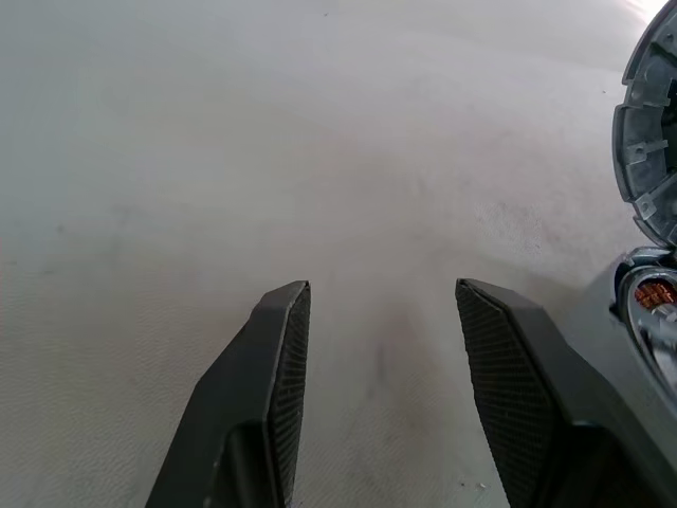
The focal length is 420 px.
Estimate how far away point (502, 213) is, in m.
0.159
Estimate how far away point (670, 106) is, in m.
0.110
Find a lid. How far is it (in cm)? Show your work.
Location: (645, 121)
Edge pixels: (644, 33), (644, 233)
Span in the image = 233 - 33 = 200 px
True span: about 5.4 cm
Depth = focal length * true span / span in the image = 420 * 5.4 / 200 = 11.3 cm
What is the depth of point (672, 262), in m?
0.111
